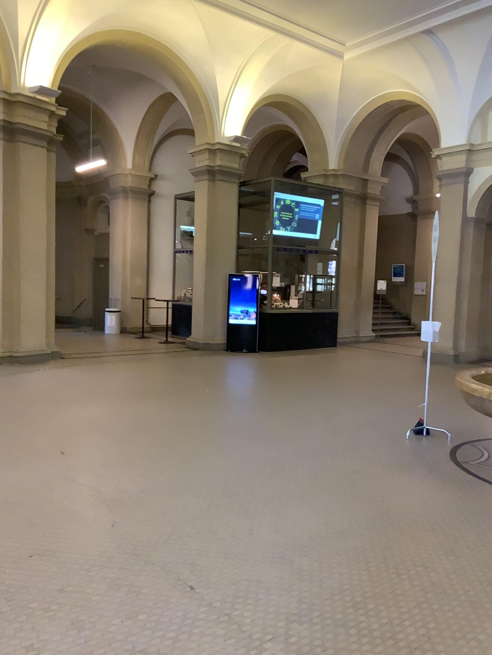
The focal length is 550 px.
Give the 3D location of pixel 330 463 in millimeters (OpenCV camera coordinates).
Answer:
(771, 1288, 4918)

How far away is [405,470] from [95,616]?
9.96ft

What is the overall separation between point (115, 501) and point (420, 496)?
231 centimetres

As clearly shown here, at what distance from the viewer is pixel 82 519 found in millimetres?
3609

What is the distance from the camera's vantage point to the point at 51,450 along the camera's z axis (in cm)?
492

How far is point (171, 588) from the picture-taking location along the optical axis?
9.36 ft

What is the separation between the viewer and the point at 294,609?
2.71 m

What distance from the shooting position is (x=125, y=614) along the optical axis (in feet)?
8.61

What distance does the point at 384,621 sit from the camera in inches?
104

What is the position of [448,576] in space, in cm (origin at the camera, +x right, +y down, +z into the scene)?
(115, 145, 310)

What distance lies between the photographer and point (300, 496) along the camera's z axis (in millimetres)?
4160

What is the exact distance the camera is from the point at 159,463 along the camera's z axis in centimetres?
474

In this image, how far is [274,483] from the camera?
4398mm

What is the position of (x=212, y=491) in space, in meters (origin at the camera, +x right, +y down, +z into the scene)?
(-0.25, 1.31, 4.18)
